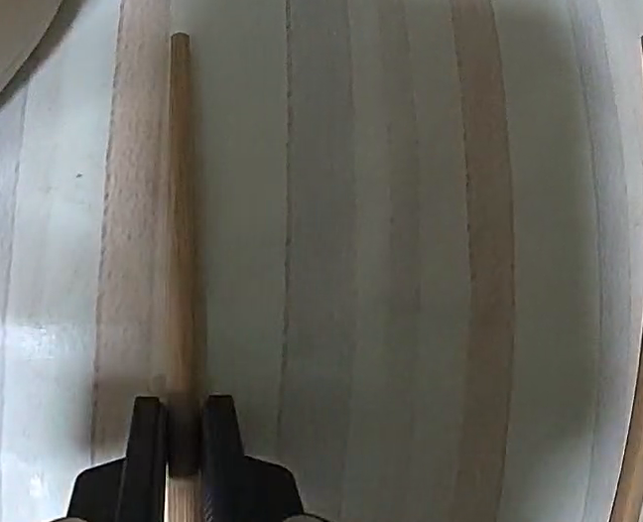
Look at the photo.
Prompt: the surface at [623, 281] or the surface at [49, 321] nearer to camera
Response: surface at [49, 321]

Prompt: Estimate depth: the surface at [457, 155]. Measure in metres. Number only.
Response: 0.146

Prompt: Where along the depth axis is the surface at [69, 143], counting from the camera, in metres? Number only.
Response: 0.126

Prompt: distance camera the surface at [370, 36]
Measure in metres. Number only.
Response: 0.145

